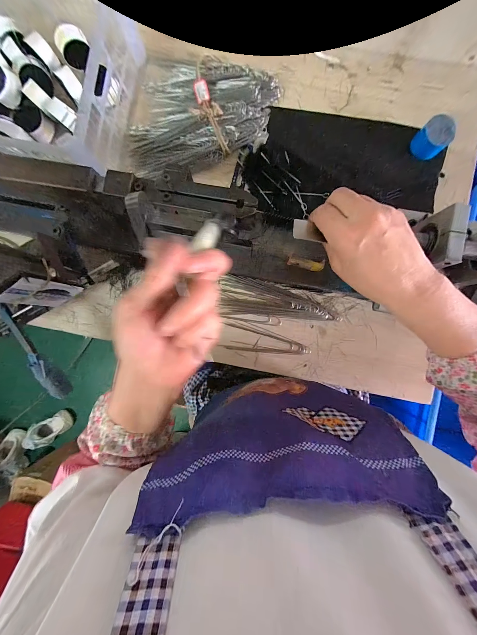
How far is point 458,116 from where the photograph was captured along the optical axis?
40.6cm

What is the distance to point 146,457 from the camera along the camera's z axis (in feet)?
0.866

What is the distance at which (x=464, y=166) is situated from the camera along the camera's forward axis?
40.8cm

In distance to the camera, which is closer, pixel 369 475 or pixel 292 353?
pixel 369 475

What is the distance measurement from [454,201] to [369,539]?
51.8 cm

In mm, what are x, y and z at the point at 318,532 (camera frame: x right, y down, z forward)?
(50, 133, 144)

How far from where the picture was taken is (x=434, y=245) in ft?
0.826

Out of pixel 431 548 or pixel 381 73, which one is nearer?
pixel 431 548

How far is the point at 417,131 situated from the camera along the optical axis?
0.400 m

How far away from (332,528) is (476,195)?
2.276 ft

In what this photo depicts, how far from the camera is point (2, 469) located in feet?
3.377

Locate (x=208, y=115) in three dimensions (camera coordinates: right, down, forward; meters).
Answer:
(-0.049, -0.336, 0.388)

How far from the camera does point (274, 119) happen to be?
41.3 centimetres

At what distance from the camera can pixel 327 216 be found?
0.733 ft

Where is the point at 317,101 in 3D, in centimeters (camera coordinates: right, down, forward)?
(14.0, -38.5, 41.6)

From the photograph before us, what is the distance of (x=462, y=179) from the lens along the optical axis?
0.408 meters

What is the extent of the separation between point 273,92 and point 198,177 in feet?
0.652

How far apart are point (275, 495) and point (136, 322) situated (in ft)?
0.523

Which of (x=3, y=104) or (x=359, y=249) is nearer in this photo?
(x=359, y=249)

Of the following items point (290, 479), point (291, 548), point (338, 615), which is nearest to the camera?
point (338, 615)

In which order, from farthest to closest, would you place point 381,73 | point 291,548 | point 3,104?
point 381,73 > point 3,104 > point 291,548

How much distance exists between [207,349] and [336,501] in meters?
0.141

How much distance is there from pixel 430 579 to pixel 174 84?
67.6 cm
